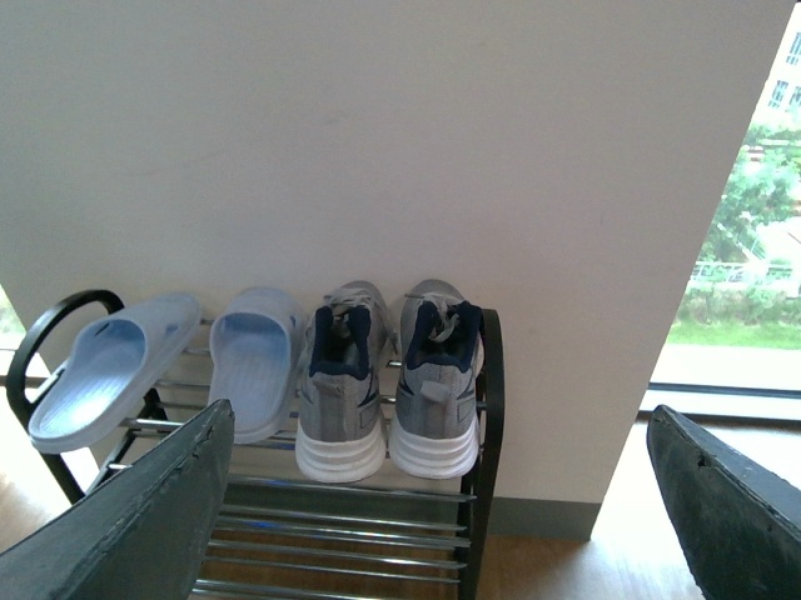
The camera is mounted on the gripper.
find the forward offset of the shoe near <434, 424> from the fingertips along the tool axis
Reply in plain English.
Measured along the approach axis, the fingertips are short of the shoe near <434, 424> by 24 centimeters.

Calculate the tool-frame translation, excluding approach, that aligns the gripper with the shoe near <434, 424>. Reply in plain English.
The in-plane displacement from the gripper axis to the shoe near <434, 424> amounts to 2 centimeters right and 23 centimeters down.

